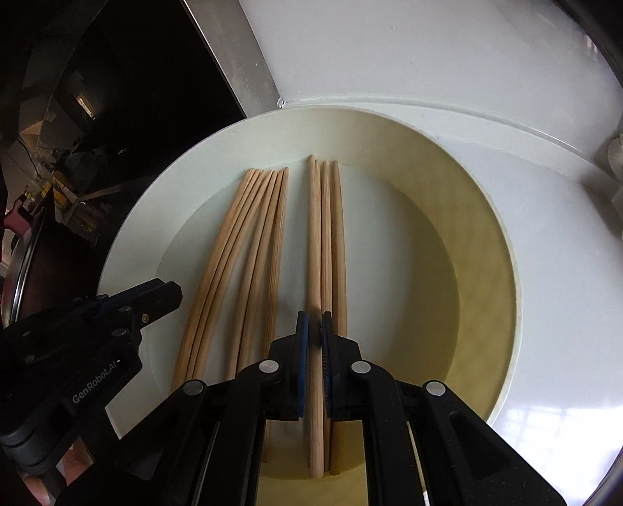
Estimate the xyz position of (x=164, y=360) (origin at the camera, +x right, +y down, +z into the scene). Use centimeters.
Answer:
(-12.4, 8.0, 16.2)

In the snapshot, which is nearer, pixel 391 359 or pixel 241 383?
pixel 241 383

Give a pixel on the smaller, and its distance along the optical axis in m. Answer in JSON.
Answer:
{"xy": [327, 241], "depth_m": 0.166}

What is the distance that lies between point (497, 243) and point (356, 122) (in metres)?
0.13

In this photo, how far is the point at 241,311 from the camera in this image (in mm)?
158

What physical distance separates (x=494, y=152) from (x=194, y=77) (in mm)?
334

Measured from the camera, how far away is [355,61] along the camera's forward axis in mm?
183

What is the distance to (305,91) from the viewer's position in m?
0.23

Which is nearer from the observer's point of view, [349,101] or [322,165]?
[322,165]

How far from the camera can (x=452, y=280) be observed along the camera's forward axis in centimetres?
13.8

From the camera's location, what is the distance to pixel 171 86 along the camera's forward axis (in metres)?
0.16

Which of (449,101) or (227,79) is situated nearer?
(227,79)

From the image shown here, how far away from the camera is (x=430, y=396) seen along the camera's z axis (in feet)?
0.20

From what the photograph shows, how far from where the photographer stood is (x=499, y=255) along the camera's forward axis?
0.09 meters

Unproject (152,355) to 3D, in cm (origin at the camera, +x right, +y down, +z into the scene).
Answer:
(-14.2, 8.0, 16.7)

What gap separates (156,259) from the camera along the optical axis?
20.5cm

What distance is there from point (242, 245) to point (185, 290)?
0.07 m

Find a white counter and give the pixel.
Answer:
(545, 273)

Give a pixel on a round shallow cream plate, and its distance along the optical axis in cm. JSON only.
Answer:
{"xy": [129, 234], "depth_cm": 17.3}

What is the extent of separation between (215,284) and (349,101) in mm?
243
